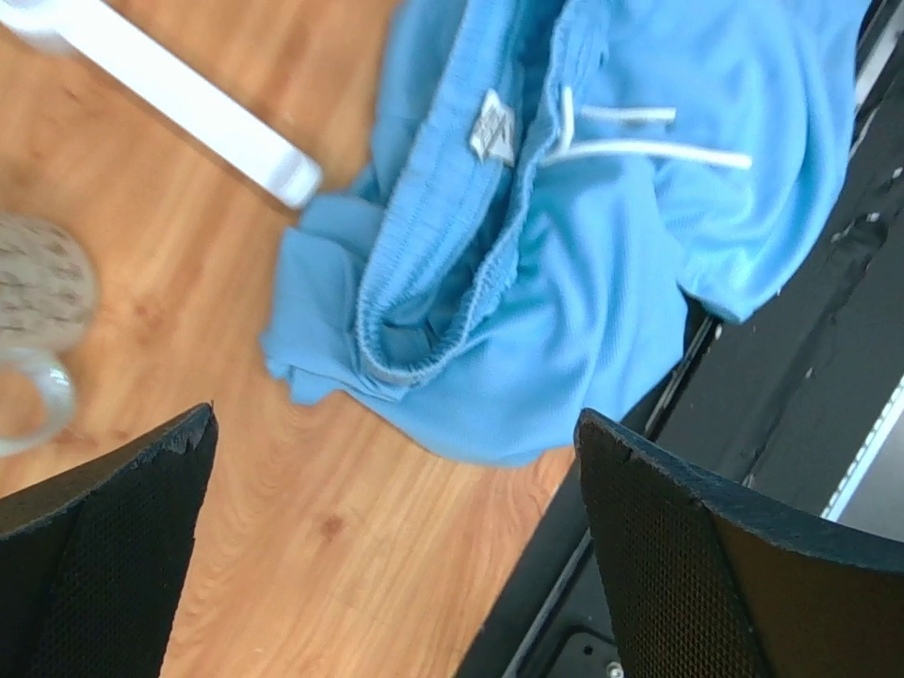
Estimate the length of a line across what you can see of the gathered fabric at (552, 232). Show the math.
Physical size ≈ 30.7 cm
Edges: (285, 232), (819, 232)
Apparent size = 819 - 285 = 534 px
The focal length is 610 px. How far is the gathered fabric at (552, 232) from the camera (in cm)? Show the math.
Distance = focal length · physical size / apparent size = 610 · 30.7 / 534 = 35.1 cm
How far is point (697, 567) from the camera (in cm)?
8.7
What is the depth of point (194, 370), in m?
0.372
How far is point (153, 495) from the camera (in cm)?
11.0
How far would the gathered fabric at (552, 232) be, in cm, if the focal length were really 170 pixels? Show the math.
Distance = focal length · physical size / apparent size = 170 · 30.7 / 534 = 9.8 cm
